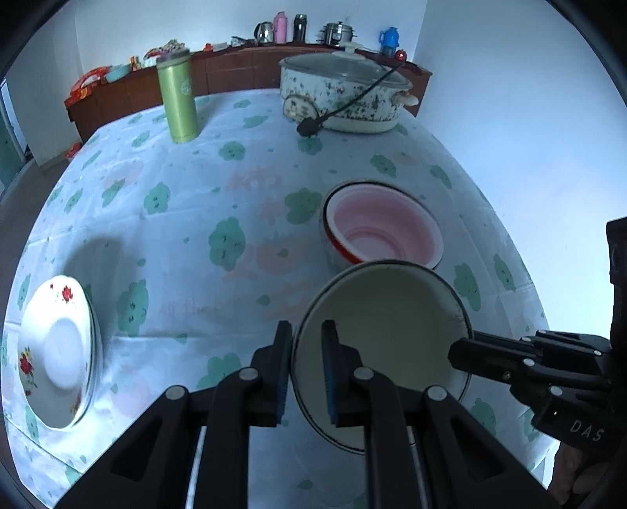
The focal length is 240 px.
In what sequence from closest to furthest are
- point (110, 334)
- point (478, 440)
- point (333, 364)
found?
point (478, 440) → point (333, 364) → point (110, 334)

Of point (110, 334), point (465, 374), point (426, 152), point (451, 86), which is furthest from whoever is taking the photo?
point (451, 86)

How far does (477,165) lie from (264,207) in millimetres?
1827

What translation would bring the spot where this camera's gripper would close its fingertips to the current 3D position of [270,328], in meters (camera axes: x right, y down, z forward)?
(-0.034, 0.021, 0.085)

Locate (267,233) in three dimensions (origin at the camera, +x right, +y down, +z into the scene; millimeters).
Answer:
(-45, -40, 271)

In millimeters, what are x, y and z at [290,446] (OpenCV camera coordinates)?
(-14, 153, 163)

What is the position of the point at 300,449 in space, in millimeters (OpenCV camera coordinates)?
(-5, 155, 162)

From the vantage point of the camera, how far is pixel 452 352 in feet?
0.370

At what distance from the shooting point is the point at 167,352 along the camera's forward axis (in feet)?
0.631

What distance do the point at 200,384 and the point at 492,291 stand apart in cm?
37.0

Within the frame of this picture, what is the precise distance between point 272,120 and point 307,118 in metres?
0.100

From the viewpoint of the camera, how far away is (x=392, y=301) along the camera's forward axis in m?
0.139

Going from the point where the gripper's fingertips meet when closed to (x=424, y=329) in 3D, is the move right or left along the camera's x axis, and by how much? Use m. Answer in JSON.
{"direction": "right", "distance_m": 0.074}

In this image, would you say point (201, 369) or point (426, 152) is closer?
point (201, 369)

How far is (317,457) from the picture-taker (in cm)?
15.9

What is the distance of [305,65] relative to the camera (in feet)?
1.055

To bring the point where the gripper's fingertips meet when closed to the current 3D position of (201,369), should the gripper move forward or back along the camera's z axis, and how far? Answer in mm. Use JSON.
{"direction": "forward", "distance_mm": 59}

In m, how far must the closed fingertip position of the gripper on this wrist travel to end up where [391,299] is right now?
0.055

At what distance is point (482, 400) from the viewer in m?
0.186

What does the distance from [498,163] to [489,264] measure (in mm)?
1512

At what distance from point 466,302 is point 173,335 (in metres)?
0.334

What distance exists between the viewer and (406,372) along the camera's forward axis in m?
0.132

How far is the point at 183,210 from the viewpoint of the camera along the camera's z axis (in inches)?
11.05

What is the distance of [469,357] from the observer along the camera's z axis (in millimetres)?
102

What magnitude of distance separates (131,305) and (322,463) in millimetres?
249

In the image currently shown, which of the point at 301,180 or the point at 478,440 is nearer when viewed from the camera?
the point at 478,440

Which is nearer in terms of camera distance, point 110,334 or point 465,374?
point 465,374
